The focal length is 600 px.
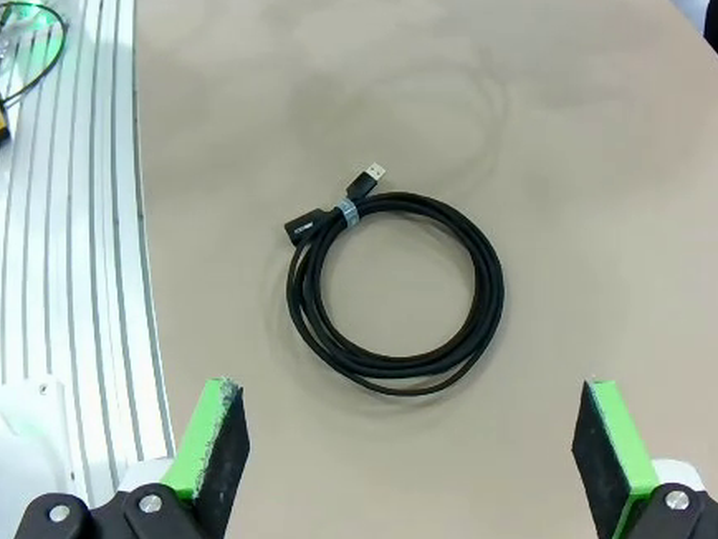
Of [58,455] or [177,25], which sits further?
[177,25]

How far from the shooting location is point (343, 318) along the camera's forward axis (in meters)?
0.419

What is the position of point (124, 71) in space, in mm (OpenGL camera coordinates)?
(-329, 270, -760)

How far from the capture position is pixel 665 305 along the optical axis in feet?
1.352

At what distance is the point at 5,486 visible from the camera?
0.420 meters

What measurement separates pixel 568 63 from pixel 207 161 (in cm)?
35.1

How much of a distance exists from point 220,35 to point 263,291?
0.296 metres

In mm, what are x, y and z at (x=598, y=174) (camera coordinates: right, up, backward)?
(200, 79, -471)

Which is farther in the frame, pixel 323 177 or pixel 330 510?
pixel 323 177

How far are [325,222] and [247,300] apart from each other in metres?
0.080

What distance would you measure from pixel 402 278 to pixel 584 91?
263mm

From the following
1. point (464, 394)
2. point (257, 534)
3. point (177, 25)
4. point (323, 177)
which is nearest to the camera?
point (257, 534)

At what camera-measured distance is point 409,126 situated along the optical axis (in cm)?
49.9

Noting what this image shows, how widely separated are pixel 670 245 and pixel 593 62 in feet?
0.697

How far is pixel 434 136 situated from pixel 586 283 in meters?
0.177

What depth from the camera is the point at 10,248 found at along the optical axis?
0.631m

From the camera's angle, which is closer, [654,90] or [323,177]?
[323,177]

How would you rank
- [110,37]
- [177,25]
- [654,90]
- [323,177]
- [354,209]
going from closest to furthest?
[354,209], [323,177], [654,90], [177,25], [110,37]

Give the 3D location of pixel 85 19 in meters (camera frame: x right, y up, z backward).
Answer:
(-0.444, 0.394, -0.832)

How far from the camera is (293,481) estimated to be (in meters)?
0.367

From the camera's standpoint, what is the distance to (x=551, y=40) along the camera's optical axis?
550mm

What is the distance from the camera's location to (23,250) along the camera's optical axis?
2.062 ft

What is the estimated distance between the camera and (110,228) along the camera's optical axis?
0.638 metres
